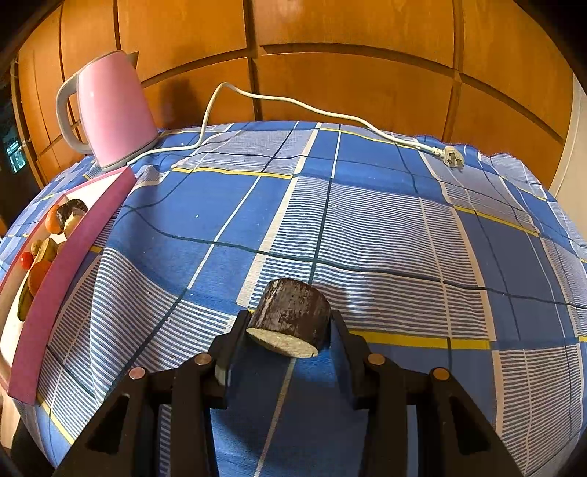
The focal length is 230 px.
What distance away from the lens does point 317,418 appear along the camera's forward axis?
0.279 ft

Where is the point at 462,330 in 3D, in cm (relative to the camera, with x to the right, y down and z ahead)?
(11.1, 4.7, 10.7)

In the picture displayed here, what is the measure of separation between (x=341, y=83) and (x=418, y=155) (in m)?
0.192

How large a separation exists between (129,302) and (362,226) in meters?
0.175

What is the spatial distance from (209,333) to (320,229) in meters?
0.110

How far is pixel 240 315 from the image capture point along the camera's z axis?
0.357ft

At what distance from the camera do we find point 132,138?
29.7 centimetres

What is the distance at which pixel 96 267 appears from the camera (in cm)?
15.0

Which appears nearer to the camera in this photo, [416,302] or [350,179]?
[416,302]

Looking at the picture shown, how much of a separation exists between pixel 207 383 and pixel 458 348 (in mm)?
135

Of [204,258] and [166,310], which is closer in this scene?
[166,310]

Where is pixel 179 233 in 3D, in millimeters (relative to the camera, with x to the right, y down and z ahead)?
(-93, -20, 176)

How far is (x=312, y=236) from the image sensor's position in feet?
0.552

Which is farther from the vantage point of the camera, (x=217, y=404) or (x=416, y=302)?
(x=416, y=302)

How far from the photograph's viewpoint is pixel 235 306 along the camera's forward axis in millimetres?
130

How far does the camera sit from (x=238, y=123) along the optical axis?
0.379m

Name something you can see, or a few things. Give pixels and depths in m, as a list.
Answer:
- checked tablecloth (367, 228): 0.173 m

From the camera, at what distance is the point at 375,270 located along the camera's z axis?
0.144 m
